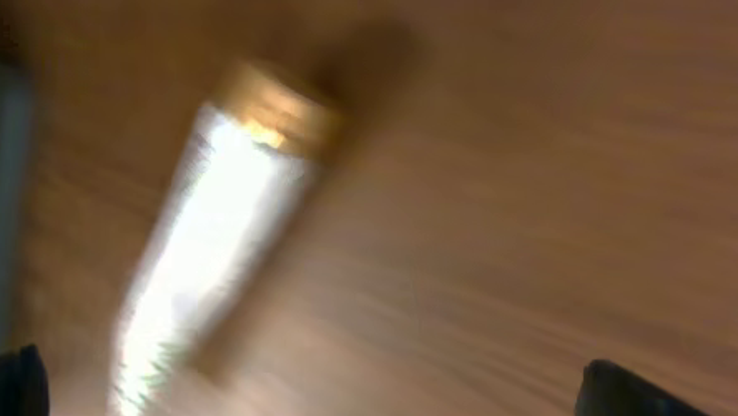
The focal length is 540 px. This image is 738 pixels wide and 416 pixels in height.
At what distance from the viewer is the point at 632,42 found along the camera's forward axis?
201mm

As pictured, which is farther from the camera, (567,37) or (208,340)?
(208,340)

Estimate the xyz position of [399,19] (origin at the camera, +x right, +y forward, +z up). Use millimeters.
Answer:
(13, 247, 86)

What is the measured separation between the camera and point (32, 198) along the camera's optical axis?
1.367 ft

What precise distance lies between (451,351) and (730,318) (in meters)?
0.096

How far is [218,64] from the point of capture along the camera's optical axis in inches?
12.06

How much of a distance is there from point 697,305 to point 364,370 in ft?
0.436

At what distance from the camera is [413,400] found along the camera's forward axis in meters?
0.241

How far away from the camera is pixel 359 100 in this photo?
0.257 metres

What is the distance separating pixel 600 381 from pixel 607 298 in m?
0.119

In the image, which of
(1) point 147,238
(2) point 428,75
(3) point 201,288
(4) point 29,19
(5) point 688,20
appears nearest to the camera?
(5) point 688,20

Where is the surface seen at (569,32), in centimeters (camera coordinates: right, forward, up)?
(7.4, 21.1, 6.6)

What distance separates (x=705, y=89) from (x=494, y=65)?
71 mm

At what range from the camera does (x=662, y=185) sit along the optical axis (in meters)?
0.196

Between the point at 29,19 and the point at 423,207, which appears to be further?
the point at 29,19

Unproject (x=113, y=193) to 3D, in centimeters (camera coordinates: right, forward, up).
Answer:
(-17.9, 35.8, 1.0)

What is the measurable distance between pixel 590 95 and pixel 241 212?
0.512 ft

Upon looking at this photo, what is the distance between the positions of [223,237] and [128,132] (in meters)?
0.144

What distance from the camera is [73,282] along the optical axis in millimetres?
382

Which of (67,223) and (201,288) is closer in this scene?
(201,288)

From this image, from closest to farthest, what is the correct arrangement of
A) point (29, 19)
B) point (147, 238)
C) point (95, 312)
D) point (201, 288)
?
point (201, 288)
point (147, 238)
point (95, 312)
point (29, 19)

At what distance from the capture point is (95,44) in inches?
14.69

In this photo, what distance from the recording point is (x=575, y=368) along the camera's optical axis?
209 millimetres
